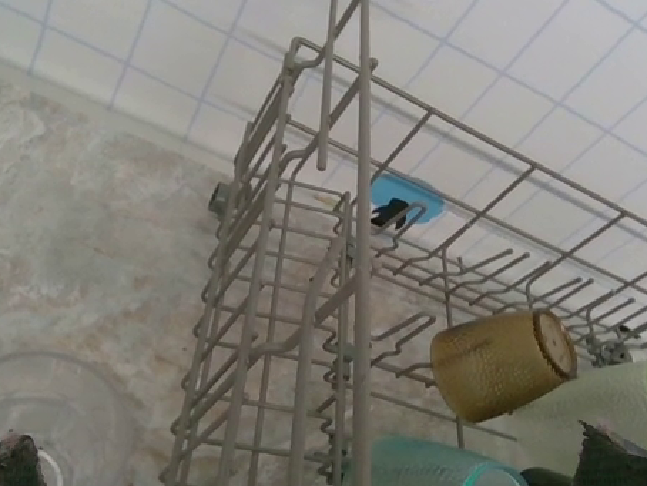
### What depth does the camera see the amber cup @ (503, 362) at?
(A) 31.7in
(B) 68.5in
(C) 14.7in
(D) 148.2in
(C)

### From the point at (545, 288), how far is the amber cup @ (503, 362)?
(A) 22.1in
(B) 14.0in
(B)

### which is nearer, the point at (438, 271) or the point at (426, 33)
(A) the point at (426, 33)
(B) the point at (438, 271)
(A)

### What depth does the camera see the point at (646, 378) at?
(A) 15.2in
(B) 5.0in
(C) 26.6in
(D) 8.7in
(A)

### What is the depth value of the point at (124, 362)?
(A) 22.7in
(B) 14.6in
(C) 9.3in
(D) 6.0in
(B)

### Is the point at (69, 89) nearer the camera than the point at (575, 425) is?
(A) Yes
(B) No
(B)

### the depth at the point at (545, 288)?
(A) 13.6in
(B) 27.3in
(B)

